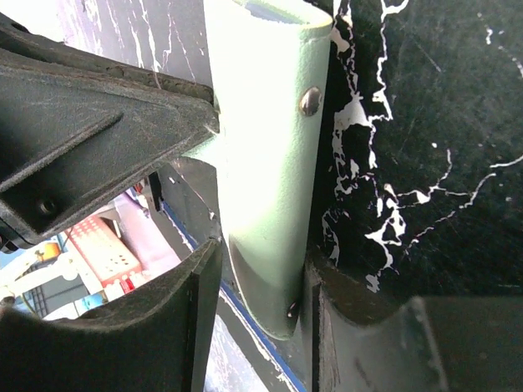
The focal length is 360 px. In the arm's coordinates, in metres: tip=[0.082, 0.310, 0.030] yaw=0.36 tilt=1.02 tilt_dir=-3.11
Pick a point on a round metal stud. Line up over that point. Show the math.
Round metal stud: pixel (311, 99)
Where the gripper would land: (293, 231)
Gap right in the image ≈ 0.023 m
Gap up in the image ≈ 0.066 m
Image right, in the arm's axes = (cos(yaw), sin(yaw)) = (cos(0.36), sin(0.36)) = (0.936, 0.352)
Image up, in the arm's axes = (-sin(yaw), cos(yaw)) = (-0.352, 0.936)
Move = gap right × image right + gap up × image up = 0.023 × (0.936, 0.352) + 0.066 × (-0.352, 0.936) = (-0.002, 0.070) m
Goal = tip + move = (0.082, 0.310) + (-0.002, 0.070) = (0.080, 0.380) m
Distance to move = √((-0.002)² + 0.070²) = 0.070 m
Already lined up (within 0.02 m)? 0.070 ≥ 0.02, so no
